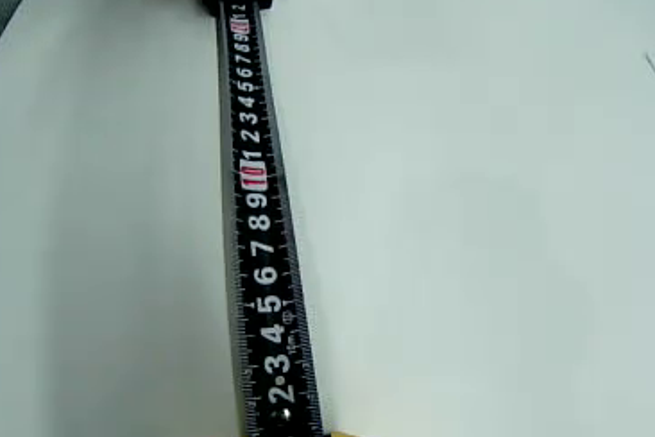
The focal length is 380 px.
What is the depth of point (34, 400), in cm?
12.8
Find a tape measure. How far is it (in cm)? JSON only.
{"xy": [274, 369], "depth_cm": 11.8}
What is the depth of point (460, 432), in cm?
12.4
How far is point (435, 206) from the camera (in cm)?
15.0
